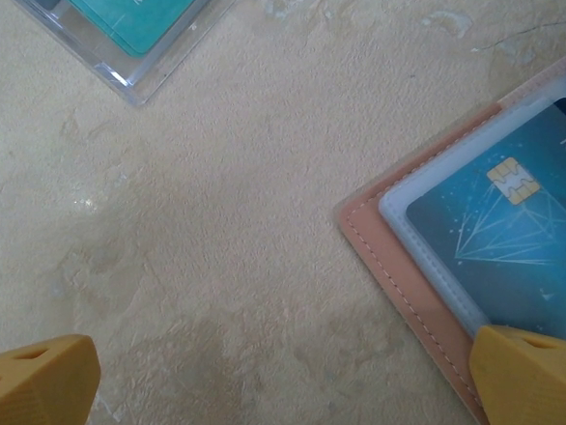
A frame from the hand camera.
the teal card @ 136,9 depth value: 12.8 centimetres
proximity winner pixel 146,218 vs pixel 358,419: Pixel 358,419
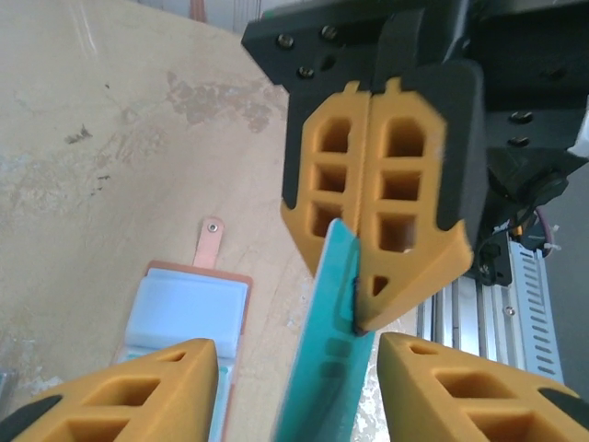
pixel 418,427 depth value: 6.5 centimetres
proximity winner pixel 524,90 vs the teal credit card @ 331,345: The teal credit card @ 331,345
